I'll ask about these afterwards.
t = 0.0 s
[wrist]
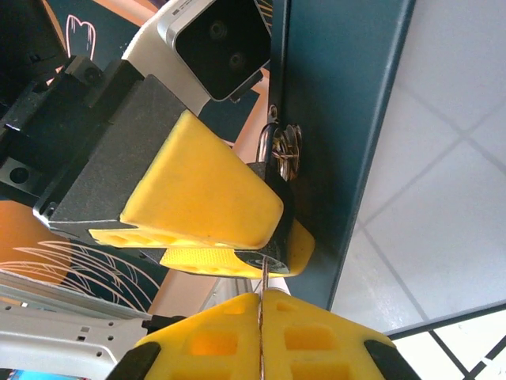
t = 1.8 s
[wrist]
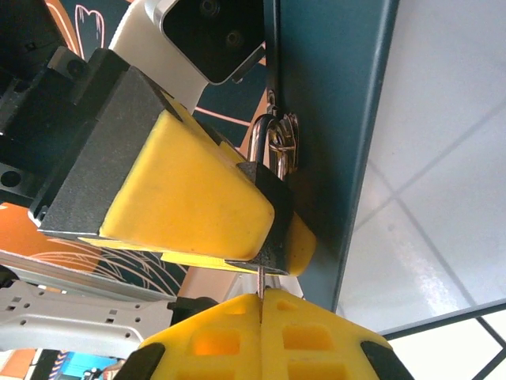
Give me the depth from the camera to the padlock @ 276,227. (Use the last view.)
about 3.6 inches
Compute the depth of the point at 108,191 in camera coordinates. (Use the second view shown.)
about 3.2 inches
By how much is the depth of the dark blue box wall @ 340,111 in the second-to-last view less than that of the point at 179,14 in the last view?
1.5 inches
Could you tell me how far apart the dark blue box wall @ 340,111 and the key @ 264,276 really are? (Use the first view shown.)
about 2.1 inches
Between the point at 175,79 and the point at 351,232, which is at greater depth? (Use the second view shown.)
the point at 175,79
